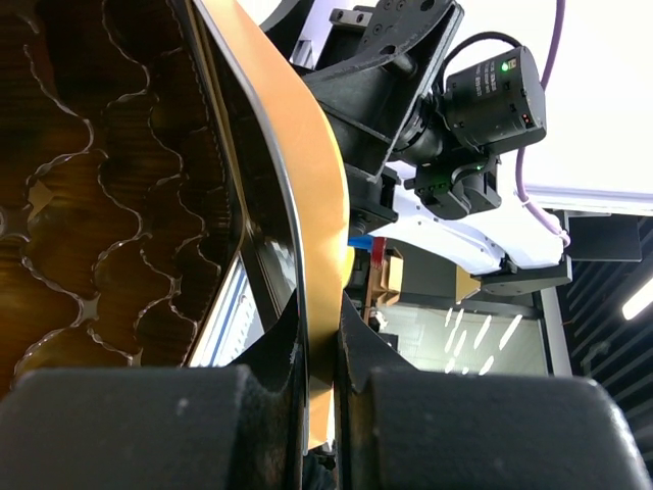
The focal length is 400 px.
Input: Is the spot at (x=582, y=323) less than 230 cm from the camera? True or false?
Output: False
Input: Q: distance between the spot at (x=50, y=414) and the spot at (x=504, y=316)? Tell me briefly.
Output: Just about 516.9 cm.
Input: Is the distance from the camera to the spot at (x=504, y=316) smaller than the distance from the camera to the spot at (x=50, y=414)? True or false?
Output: False
